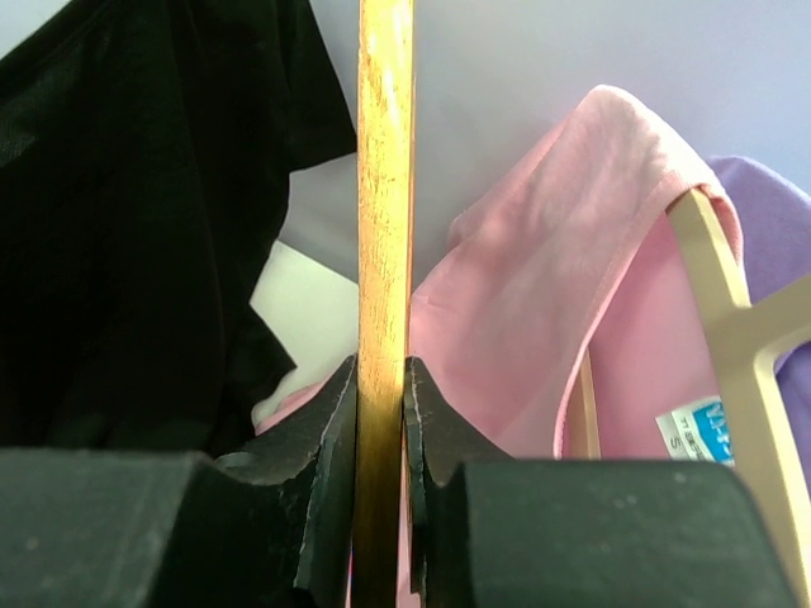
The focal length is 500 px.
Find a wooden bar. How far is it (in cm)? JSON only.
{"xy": [387, 47], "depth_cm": 9.8}
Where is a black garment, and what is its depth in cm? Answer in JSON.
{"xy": [159, 119], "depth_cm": 26.5}
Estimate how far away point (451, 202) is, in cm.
46.8
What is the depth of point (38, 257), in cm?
25.4
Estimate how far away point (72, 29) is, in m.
0.217
